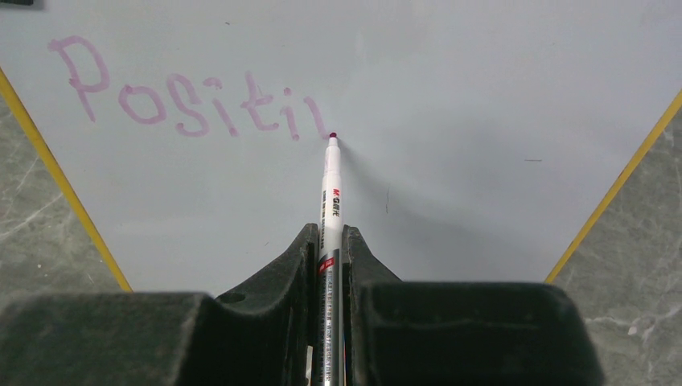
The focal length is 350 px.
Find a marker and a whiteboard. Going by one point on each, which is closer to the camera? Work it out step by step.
Marker: pixel (330, 215), depth: about 14.7 cm
Whiteboard: pixel (490, 100), depth: about 18.1 cm
Depths: 14.7 < 18.1
Answer: marker
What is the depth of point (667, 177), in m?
0.41
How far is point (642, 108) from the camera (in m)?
0.19
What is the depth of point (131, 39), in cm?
15.1
